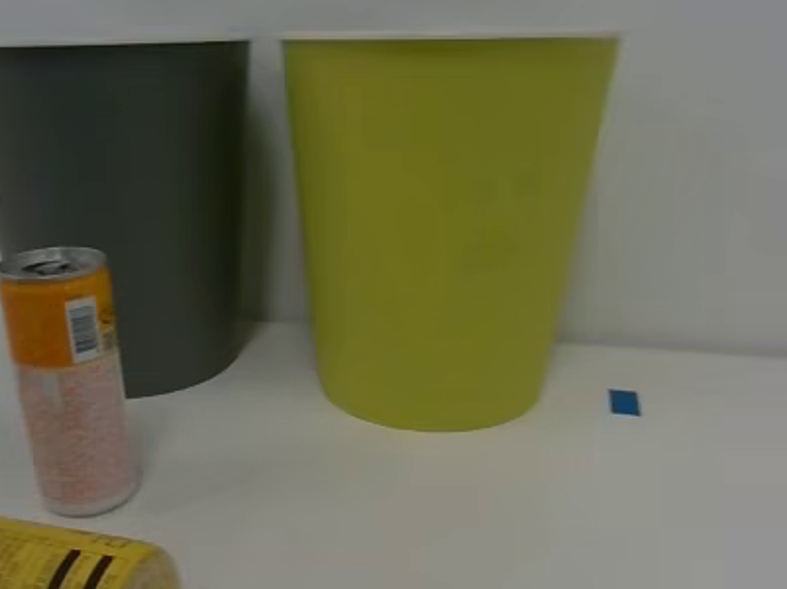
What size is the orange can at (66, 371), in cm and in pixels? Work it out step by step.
True size ≈ 14.0 cm
Endpoints: (49, 248), (87, 514)
Apparent size = √((87 − 49)² + (514 − 248)²) = 269 px
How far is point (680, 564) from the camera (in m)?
0.368
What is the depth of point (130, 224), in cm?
48.1
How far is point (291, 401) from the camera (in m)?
0.536
